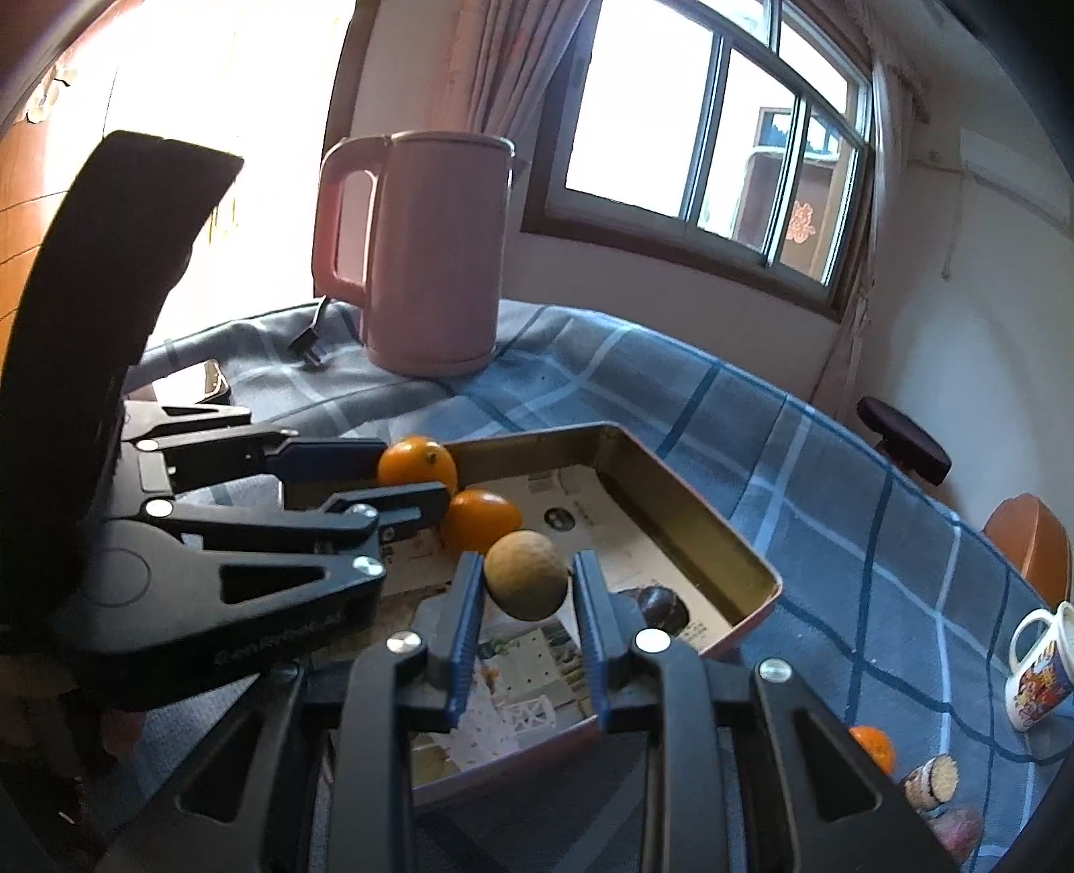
The brown-yellow round fruit near (523, 565) and the pink kettle near (427, 298) sit about 301 millimetres from each other.
The physical width of the brown-yellow round fruit near (523, 565) comes out to 22 millimetres.
The pink kettle has a depth from the camera of 340 millimetres.
